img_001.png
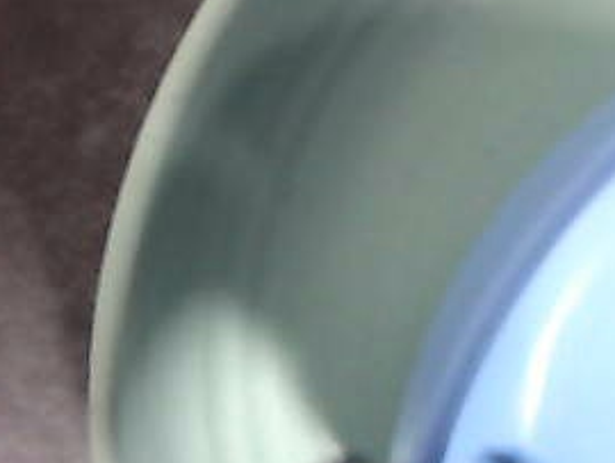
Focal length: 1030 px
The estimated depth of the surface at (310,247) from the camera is six inches.
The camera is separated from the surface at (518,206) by six inches.
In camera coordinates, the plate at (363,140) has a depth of six inches.
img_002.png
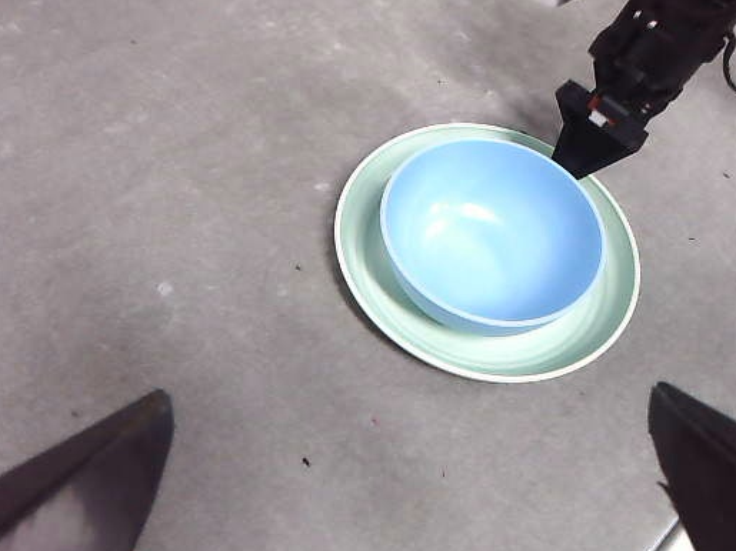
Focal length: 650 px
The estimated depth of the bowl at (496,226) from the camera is eighteen inches.
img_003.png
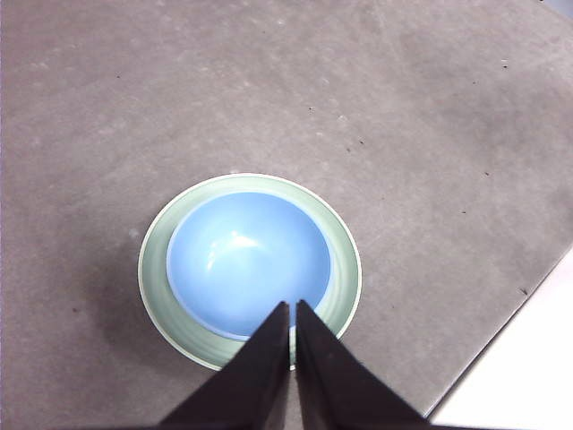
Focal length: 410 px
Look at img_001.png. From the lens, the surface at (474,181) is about six inches away.
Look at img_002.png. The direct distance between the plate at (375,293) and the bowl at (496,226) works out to four inches.
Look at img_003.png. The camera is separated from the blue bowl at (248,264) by fifteen inches.
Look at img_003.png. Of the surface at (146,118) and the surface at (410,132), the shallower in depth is the surface at (146,118).
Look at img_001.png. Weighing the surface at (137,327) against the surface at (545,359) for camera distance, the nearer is the surface at (137,327).
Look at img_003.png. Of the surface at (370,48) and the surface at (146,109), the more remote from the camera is the surface at (370,48).
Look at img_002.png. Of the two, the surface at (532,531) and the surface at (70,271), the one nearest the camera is the surface at (532,531).
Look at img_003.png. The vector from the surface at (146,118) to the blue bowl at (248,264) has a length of nine inches.
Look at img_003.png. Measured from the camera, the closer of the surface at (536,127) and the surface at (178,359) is the surface at (178,359).
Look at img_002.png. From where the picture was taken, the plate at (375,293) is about sixteen inches away.
